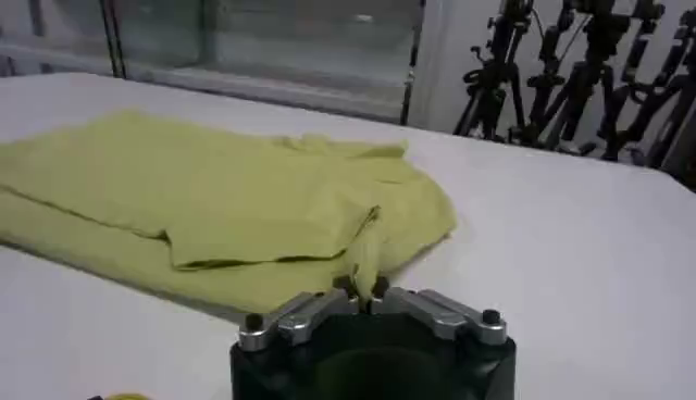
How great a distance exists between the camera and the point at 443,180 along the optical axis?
0.455 m

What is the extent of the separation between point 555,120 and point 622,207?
0.809 meters

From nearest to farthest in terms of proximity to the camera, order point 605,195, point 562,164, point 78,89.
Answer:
point 605,195
point 562,164
point 78,89

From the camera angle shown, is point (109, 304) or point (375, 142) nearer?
point (109, 304)

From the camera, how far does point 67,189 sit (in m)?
0.344

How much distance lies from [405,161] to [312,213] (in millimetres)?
192

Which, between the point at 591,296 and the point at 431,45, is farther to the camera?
the point at 431,45

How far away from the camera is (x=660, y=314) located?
0.904 feet

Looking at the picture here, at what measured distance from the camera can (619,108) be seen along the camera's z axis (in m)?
1.139

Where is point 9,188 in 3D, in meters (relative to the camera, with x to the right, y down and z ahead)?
(-0.325, -0.017, 0.338)

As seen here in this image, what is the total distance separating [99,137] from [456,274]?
45.7cm

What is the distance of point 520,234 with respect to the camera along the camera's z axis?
0.359 metres

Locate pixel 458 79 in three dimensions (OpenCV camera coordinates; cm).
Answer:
(42.8, -51.2, 144.9)

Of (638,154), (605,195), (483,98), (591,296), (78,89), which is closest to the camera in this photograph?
(591,296)

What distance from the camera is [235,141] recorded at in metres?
0.473

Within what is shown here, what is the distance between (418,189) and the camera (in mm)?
406

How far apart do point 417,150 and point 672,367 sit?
38.1 centimetres

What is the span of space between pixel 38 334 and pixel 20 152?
0.979 ft

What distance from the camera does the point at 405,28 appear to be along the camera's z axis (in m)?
1.318

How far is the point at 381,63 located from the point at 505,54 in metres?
0.494

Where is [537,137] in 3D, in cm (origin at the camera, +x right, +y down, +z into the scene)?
(58.3, -21.8, 112.6)

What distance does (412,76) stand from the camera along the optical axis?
3.074 ft

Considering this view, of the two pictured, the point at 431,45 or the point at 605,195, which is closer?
the point at 605,195
